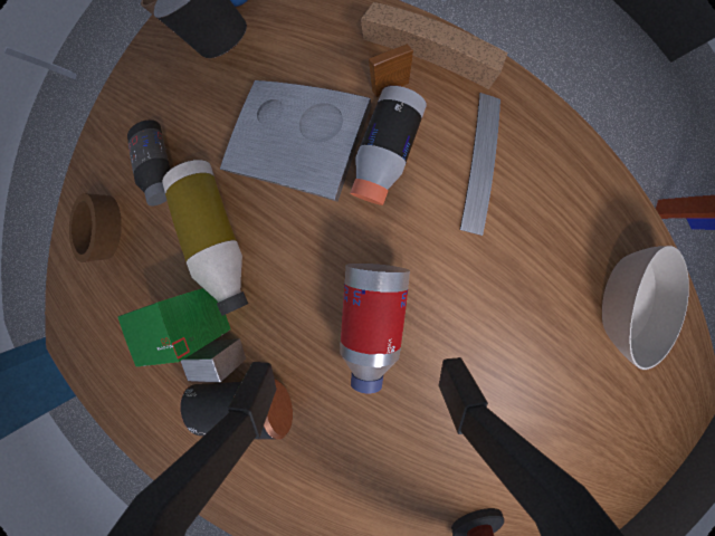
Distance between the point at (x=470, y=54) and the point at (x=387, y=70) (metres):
0.086 m
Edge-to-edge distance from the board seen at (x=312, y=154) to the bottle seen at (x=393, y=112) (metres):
0.008 m
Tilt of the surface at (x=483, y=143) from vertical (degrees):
90°
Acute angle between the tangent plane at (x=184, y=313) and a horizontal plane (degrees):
90°
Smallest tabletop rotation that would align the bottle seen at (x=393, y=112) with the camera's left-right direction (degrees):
70°
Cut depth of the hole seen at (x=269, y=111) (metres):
0.005 m
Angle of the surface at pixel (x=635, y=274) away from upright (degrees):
7°
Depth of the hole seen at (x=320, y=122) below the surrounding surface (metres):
0.005 m
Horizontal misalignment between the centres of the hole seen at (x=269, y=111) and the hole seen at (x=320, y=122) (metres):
0.056 m
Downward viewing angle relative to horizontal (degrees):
81°
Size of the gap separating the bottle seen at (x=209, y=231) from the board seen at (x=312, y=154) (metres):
0.008 m
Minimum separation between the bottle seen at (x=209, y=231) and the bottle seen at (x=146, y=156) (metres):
0.010 m
